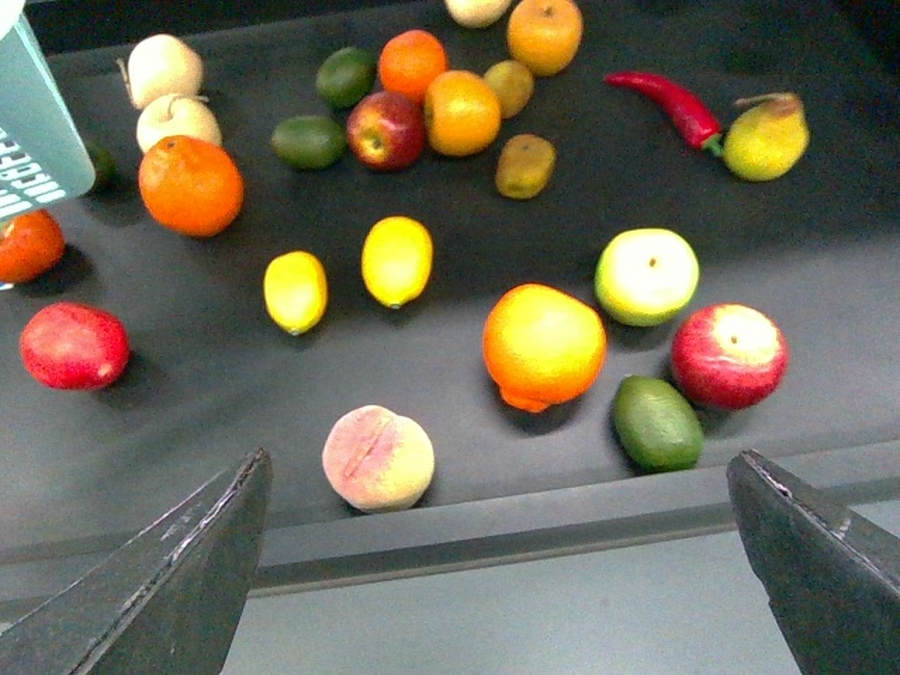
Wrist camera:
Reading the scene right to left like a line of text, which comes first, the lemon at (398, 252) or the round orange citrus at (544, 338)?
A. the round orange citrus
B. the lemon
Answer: A
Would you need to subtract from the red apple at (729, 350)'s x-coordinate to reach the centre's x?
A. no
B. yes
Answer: B
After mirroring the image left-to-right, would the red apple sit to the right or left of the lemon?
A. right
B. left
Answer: B
